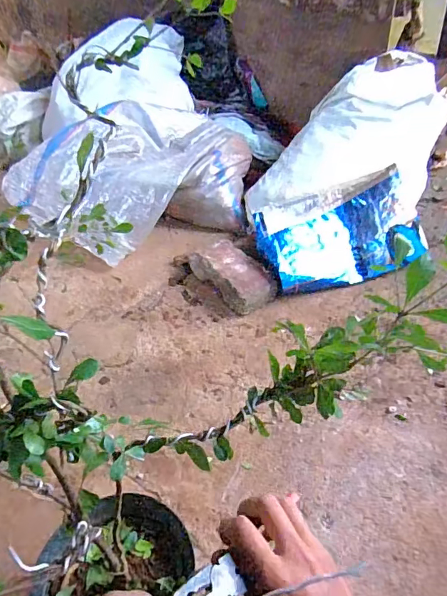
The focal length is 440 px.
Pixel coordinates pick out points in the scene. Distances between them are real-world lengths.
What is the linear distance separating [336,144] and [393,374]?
571 millimetres

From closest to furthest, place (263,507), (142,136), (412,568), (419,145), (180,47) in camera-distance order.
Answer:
1. (263,507)
2. (412,568)
3. (419,145)
4. (142,136)
5. (180,47)

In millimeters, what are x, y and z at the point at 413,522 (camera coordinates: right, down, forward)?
(266, 313, 615)

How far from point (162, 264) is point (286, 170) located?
15.19 inches

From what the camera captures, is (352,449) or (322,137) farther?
(322,137)

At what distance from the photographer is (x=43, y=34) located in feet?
5.733

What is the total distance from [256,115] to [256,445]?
1149 millimetres

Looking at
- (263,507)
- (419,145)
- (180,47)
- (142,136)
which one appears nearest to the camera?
(263,507)

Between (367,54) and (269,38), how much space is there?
0.333 m

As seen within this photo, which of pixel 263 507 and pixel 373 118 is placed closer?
pixel 263 507

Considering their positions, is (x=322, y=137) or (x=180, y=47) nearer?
(x=322, y=137)

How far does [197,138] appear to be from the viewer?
4.125 feet

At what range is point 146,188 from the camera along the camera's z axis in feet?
3.400

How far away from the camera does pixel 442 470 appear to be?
0.669 meters

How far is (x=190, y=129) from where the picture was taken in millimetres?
1264

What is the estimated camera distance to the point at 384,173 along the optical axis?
0.974 metres

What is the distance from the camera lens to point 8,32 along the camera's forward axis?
7.439ft

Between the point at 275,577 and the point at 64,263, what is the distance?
36.71 inches

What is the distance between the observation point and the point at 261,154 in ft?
4.423

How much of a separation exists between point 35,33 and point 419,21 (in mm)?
1369

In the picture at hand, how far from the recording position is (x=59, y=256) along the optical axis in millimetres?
1098

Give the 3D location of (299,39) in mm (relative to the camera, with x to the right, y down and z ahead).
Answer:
(229, -775, 1334)

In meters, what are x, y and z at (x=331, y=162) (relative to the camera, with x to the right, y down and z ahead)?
(0.257, -0.323, 1.059)
